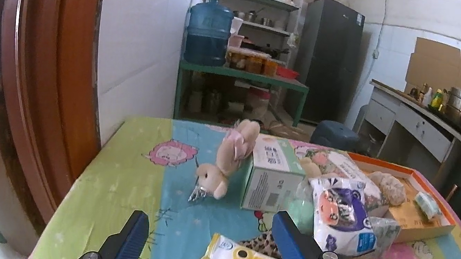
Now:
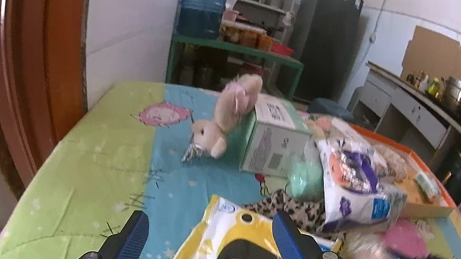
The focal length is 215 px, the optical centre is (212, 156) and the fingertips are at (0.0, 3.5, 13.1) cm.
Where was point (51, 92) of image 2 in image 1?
[66, 132]
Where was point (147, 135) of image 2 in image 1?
[156, 175]
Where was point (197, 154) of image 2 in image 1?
[202, 195]
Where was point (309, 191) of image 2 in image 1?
[301, 228]
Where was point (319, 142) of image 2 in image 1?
[312, 181]
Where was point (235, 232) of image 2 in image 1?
out of view
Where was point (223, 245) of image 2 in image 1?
out of view
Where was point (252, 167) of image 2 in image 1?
[251, 205]
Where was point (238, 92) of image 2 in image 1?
[237, 139]
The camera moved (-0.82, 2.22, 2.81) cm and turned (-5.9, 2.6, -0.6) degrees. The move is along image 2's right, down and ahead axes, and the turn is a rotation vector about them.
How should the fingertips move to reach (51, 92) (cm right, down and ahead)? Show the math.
Match in image 1: (66, 132)
Lens distortion: too large to triangulate
Estimated depth ~ 20.8 cm
Right of the camera ~ -20.6 cm
Down from the camera ~ -8.2 cm
Offset = (right, down, depth) - fingertips = (-20.6, -8.2, 20.8) - (0.0, 3.5, 13.1) = (-20.6, -11.7, 7.7) cm
Between the fingers? no
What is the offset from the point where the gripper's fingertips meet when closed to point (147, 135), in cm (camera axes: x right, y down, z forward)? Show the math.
Match in image 1: (156, 175)
Lens distortion: too large to triangulate
Estimated depth ~ 26.1 cm
Right of the camera ~ -8.2 cm
Down from the camera ~ -2.8 cm
Offset = (right, down, depth) - fingertips = (-8.2, -2.8, 26.1) - (0.0, 3.5, 13.1) = (-8.2, -6.3, 13.0) cm
Between the fingers? no
